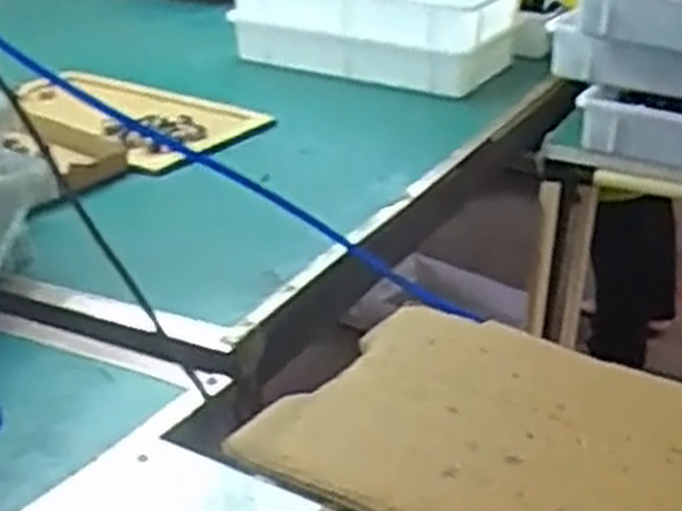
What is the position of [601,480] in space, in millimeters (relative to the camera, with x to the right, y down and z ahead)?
(170, 146, 619)

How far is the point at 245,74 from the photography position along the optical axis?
175.7cm

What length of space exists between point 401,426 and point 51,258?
656mm

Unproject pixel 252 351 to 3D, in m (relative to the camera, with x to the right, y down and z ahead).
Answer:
(-0.080, 0.089, 0.915)

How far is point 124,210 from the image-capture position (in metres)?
1.294

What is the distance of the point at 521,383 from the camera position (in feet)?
2.382

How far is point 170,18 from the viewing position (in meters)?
1.976

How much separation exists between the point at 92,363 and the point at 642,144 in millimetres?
873

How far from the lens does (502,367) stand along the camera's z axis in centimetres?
74.3

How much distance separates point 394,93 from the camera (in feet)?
5.403

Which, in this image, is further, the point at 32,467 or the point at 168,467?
the point at 32,467

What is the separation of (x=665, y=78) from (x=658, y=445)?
34.24 inches

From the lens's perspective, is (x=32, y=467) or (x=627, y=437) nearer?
(x=627, y=437)

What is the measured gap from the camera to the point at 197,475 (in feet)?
2.148

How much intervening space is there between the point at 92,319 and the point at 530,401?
42.7cm

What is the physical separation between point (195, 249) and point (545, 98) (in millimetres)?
586

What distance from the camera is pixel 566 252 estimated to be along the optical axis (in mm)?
1948

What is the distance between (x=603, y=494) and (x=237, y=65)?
125.7 cm

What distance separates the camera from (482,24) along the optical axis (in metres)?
1.588

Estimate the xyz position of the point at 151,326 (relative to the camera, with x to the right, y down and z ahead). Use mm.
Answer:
(-172, 67, 927)
